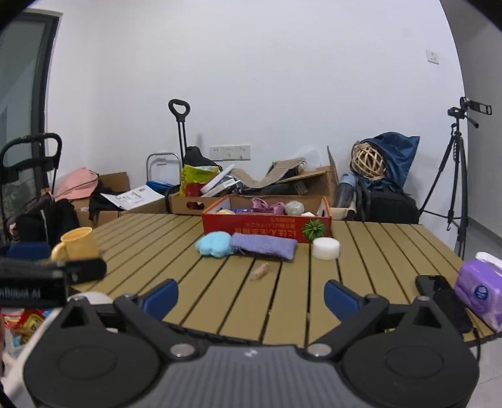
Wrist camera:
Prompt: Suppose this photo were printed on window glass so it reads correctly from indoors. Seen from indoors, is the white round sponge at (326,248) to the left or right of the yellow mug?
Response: right

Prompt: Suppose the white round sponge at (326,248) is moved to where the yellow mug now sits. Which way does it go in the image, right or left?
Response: left

